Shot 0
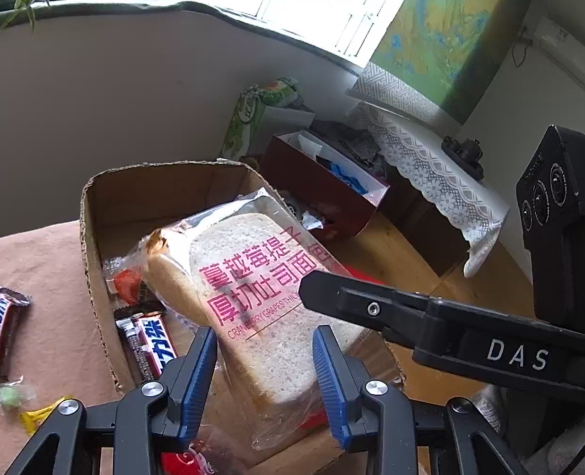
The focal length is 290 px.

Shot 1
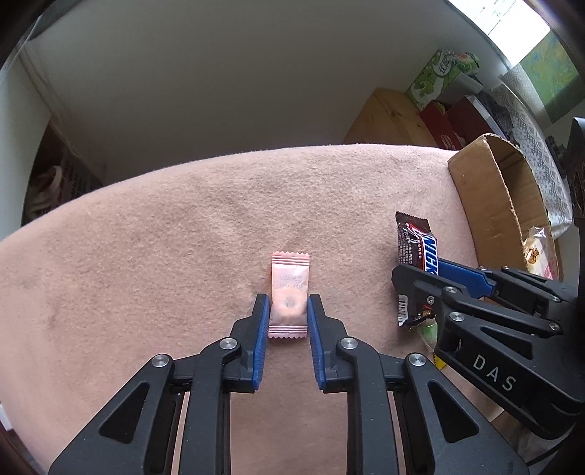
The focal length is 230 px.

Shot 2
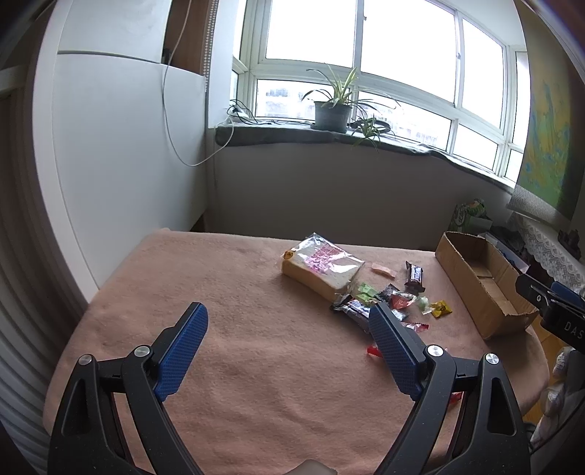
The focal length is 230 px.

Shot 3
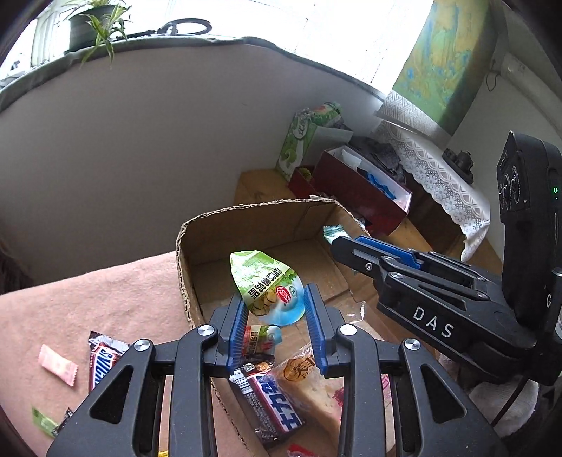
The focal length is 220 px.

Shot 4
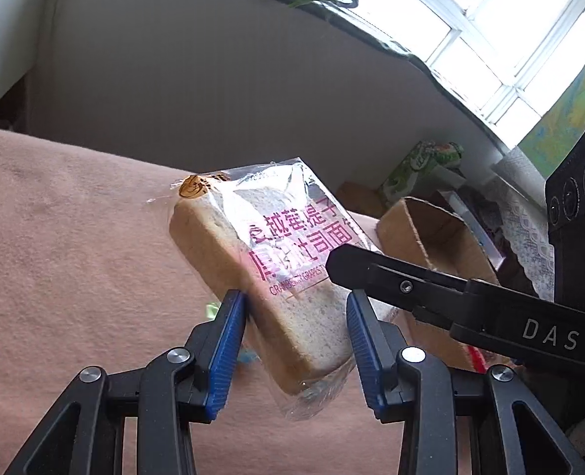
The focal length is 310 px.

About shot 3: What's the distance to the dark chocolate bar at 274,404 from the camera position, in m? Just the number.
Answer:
0.118
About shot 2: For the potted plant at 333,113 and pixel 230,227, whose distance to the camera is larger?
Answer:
pixel 230,227
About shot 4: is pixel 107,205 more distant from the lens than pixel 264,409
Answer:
yes
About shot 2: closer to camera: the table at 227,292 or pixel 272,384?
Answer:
pixel 272,384
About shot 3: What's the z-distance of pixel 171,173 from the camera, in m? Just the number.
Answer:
0.576
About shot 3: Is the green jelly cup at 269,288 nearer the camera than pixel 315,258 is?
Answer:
yes
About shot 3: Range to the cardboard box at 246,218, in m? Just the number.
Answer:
0.185
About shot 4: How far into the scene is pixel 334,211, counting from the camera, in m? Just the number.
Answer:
0.156
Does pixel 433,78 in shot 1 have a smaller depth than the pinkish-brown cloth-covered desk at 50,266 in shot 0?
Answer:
no
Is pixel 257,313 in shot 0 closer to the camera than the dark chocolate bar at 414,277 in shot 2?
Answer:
yes
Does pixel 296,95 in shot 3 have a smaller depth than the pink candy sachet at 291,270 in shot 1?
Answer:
no
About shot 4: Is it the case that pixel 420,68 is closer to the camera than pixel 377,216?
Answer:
yes
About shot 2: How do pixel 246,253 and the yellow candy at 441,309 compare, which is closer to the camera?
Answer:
yellow candy at 441,309
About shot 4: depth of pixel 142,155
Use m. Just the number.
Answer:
0.721
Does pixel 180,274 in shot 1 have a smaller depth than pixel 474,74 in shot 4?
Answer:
yes
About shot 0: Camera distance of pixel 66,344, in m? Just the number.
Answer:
0.153
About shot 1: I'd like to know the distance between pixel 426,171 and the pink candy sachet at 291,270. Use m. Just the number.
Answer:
0.162
